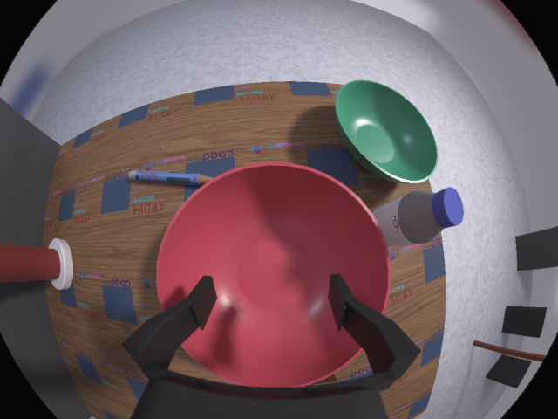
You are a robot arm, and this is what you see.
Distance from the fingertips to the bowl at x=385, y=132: 10.9 inches.
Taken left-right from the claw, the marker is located 5.0 inches left.
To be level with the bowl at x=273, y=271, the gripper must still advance 2.8 inches.
